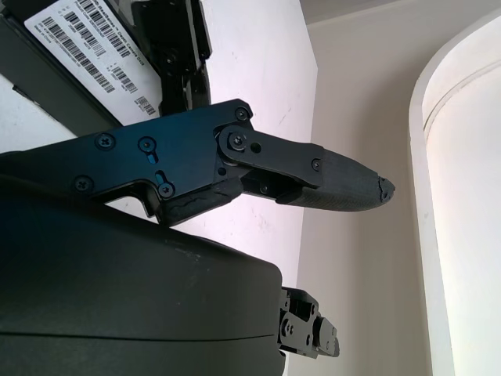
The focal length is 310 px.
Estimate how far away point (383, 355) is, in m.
0.546
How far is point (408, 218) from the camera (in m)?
0.632
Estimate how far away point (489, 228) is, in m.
0.595
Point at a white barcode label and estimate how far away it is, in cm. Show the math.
Location: (85, 35)
Edges: (78, 80), (128, 33)
Apparent size = sqrt((128 - 78)**2 + (80 - 33)**2) = 69 px
Physical size ~ 3.7 cm
Distance = focal length * physical size / apparent size = 310 * 3.7 / 69 = 16.6 cm
